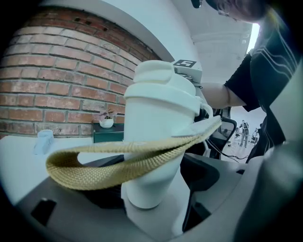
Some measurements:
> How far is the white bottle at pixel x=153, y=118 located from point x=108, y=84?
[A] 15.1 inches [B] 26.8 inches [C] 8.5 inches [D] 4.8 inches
A
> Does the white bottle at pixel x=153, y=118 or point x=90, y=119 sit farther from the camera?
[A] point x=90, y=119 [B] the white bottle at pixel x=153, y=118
A
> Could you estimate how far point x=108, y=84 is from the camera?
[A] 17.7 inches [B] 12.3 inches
B
